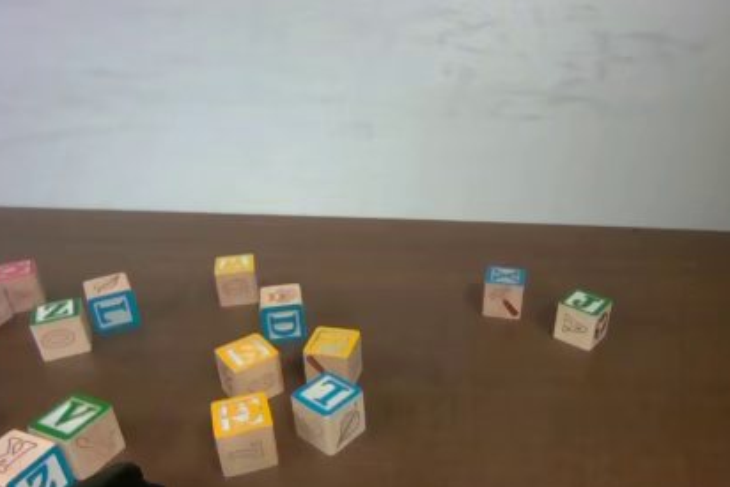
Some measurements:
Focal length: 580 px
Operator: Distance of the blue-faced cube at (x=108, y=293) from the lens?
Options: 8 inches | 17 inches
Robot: 17 inches
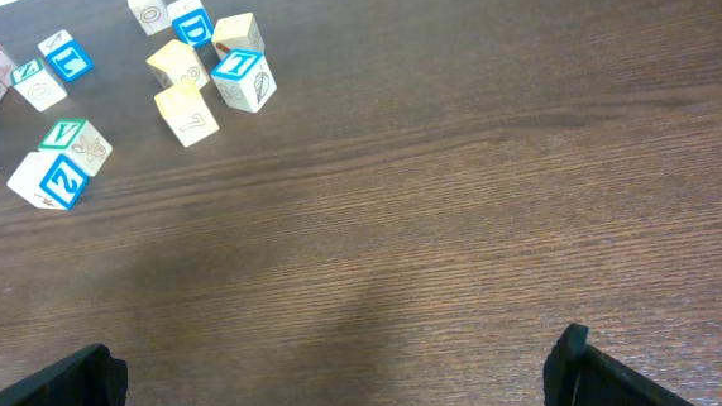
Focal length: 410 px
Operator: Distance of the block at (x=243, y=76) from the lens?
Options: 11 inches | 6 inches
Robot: 11 inches
